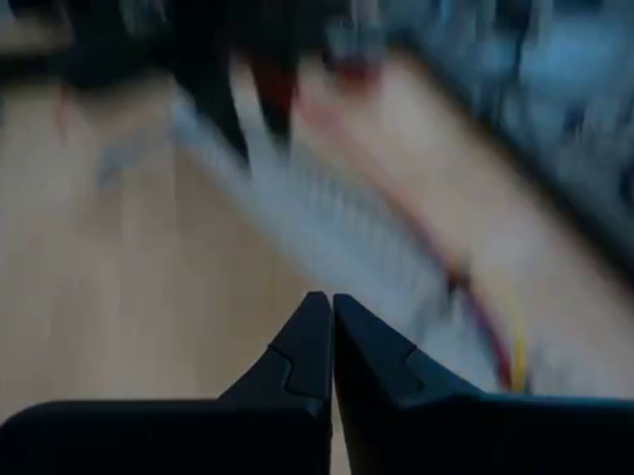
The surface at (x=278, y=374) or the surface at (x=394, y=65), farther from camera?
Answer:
the surface at (x=394, y=65)
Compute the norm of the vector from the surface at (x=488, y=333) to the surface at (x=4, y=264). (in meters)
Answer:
0.327 m
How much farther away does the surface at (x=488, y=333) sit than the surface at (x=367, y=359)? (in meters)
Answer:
0.208 m
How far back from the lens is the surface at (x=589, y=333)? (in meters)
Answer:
0.285 m
